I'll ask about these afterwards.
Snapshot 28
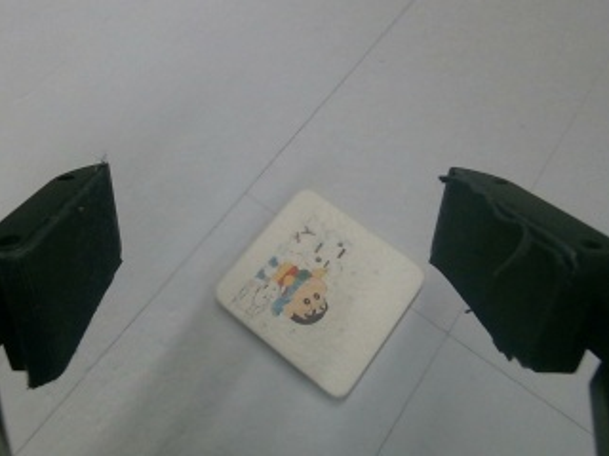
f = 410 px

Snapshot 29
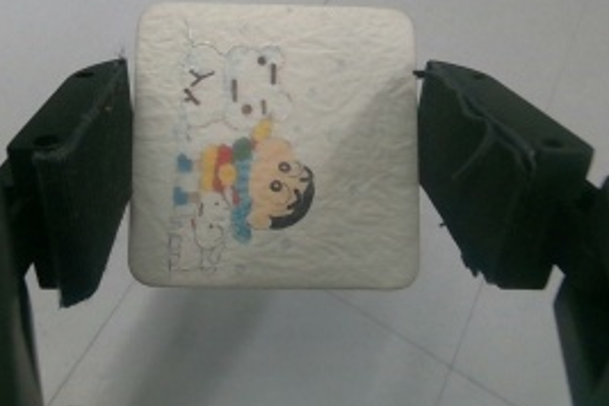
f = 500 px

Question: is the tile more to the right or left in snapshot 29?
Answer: Left.

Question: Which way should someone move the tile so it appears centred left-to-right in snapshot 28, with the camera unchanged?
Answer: Left.

